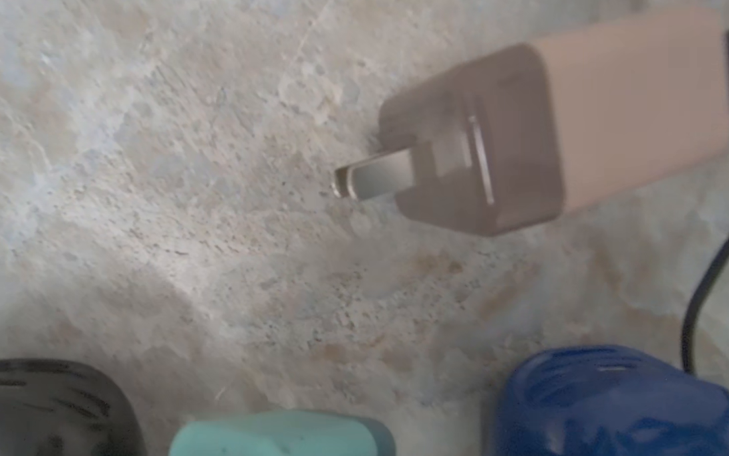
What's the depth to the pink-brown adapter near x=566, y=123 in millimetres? approximately 76 millimeters
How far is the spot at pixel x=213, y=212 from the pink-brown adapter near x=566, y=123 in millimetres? approximately 73 millimeters
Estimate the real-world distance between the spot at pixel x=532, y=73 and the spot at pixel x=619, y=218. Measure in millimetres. approximately 73 millimeters
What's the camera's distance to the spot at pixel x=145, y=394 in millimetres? approximately 104 millimeters
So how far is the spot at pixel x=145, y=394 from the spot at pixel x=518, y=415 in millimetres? approximately 89 millimeters
